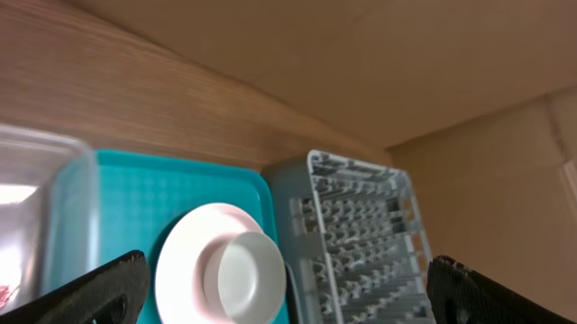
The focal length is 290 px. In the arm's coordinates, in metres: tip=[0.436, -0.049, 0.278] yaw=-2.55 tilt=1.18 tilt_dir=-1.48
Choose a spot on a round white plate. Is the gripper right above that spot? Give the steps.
Round white plate: at (217, 220)
Spot straight below the gripper: (47, 295)
Offset right in the image ~ 0.164 m
Offset up in the image ~ 0.106 m
Image right, in the arm's axes = (cos(yaw), sin(yaw)) = (cos(-2.55), sin(-2.55)) = (-0.830, -0.558)
Image up, in the arm's axes = (-sin(yaw), cos(yaw)) = (0.558, -0.830)
Move = offset right * image right + offset up * image up = 0.164 * (-0.830, -0.558) + 0.106 * (0.558, -0.830) = (-0.077, -0.179) m
Target = tip + move = (0.436, -0.049) + (-0.077, -0.179) = (0.359, -0.228) m
Distance to move = sqrt((-0.077)**2 + (-0.179)**2) = 0.195 m
Lined up (within 0.02 m)? 0.195 >= 0.02, so no
